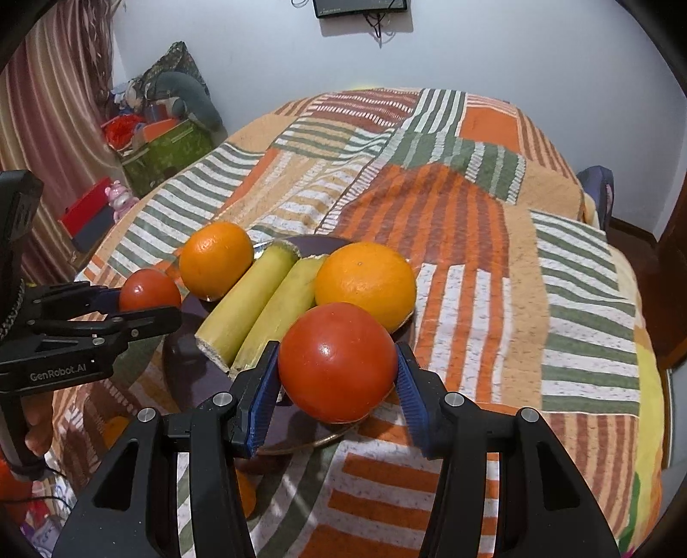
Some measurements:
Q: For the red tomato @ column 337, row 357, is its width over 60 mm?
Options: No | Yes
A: No
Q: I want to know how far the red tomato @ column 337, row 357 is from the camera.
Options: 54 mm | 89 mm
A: 89 mm
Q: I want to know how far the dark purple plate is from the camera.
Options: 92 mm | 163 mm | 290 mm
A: 163 mm
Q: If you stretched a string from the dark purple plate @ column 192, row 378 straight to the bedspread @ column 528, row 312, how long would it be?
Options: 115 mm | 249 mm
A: 249 mm
